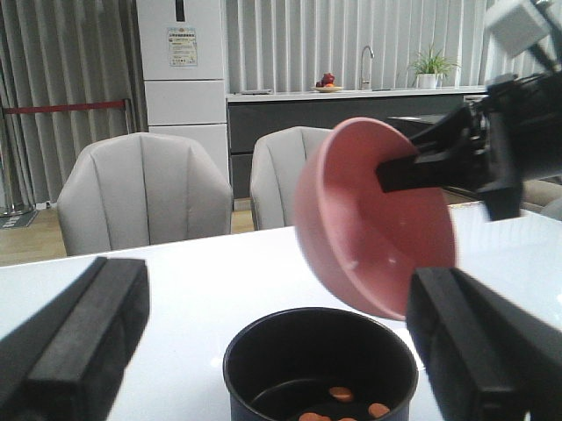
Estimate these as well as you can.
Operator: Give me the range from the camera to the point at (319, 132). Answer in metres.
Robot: 1.488 m
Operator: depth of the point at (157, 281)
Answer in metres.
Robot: 0.716 m
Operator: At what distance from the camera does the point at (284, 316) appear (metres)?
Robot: 0.450 m
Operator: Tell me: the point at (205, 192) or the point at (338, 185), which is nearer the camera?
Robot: the point at (338, 185)
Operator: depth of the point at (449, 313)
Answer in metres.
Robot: 0.090 m
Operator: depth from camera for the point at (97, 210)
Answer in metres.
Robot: 1.225 m
